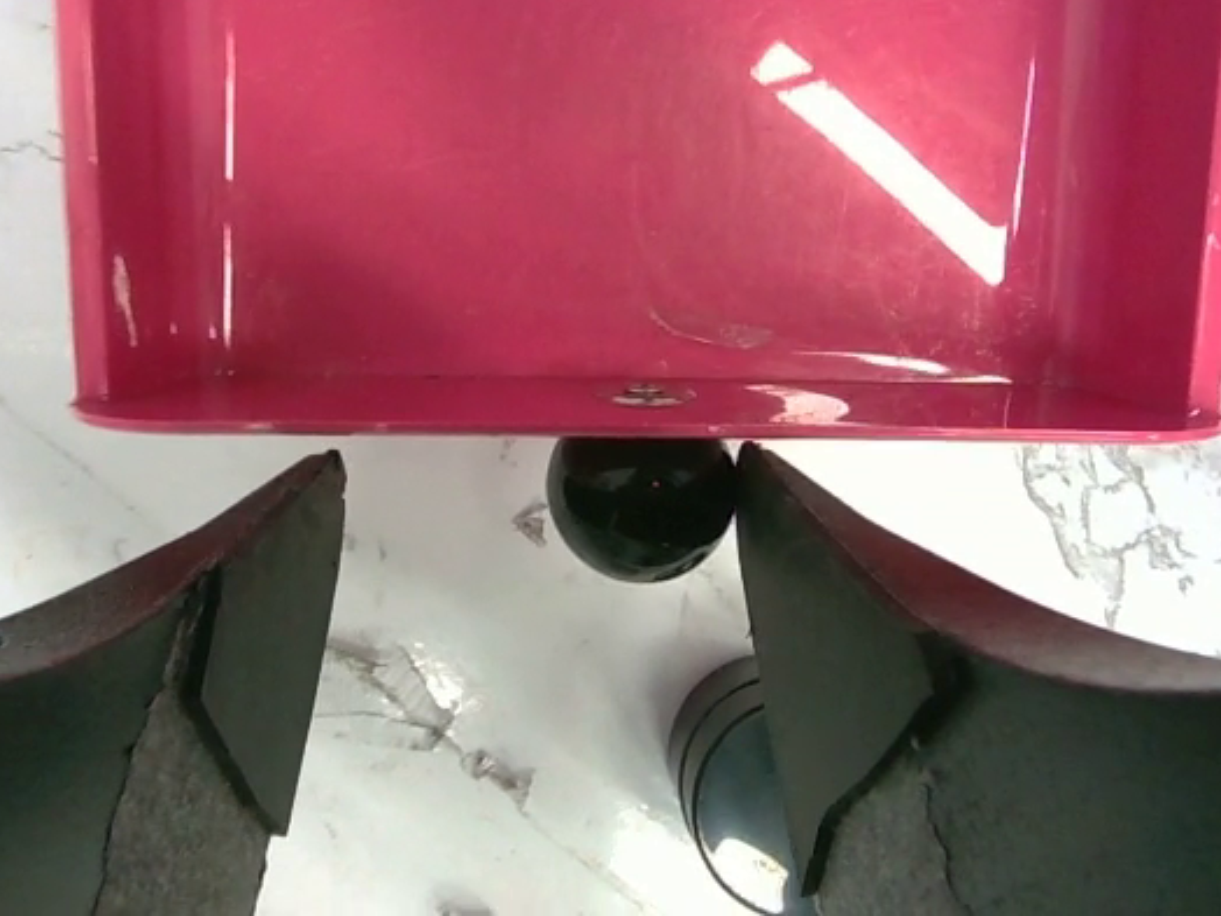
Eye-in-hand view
[request] how wide the black knob at [641, 506] is, in meters? No need to be exact.
[reply] Roughly 0.03 m
